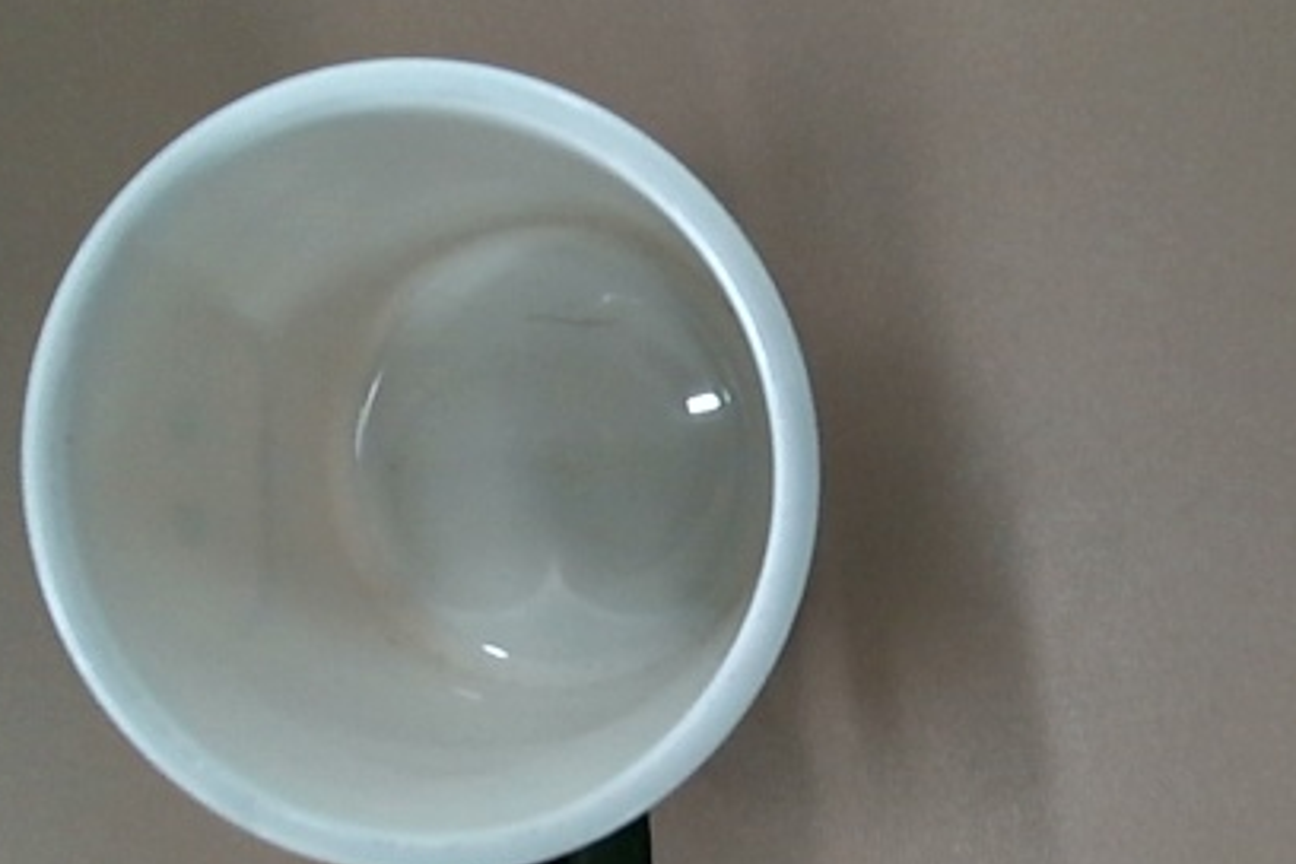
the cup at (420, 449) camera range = 9 inches
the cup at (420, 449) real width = 4 inches
